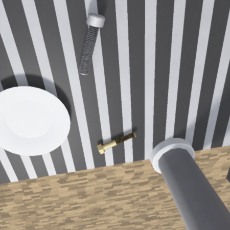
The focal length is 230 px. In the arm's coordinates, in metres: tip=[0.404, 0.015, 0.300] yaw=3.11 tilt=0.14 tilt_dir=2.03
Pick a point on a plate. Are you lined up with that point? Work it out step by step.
Plate: at (27, 120)
Spot straight below the gripper: (72, 18)
Offset right in the picture ~ -0.089 m
Offset up in the picture ~ -0.169 m
Picture right, in the arm's axes = (cos(yaw), sin(yaw)) = (cos(3.11), sin(3.11)) = (-1.000, 0.032)
Picture up, in the arm's axes = (-sin(yaw), cos(yaw)) = (-0.032, -1.000)
Move = offset right * picture right + offset up * picture up = -0.089 * (-1.000, 0.032) + (-0.169) * (-0.032, -1.000) = (0.094, 0.166) m
Goal = tip + move = (0.404, 0.015) + (0.094, 0.166) = (0.498, 0.181) m
Distance to move = sqrt(0.094**2 + 0.166**2) = 0.191 m
Lined up (within 0.02 m)? 0.191 >= 0.02, so no
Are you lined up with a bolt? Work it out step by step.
Bolt: at (90, 41)
Spot straight below the gripper: (72, 18)
Offset right in the picture ~ 0.025 m
Offset up in the picture ~ -0.027 m
Picture right, in the arm's axes = (cos(yaw), sin(yaw)) = (cos(3.11), sin(3.11)) = (-1.000, 0.032)
Picture up, in the arm's axes = (-sin(yaw), cos(yaw)) = (-0.032, -1.000)
Move = offset right * picture right + offset up * picture up = 0.025 * (-1.000, 0.032) + (-0.027) * (-0.032, -1.000) = (-0.024, 0.028) m
Goal = tip + move = (0.404, 0.015) + (-0.024, 0.028) = (0.380, 0.043) m
Distance to move = sqrt((-0.024)**2 + 0.028**2) = 0.037 m
Lined up (within 0.02 m)? 0.037 >= 0.02, so no
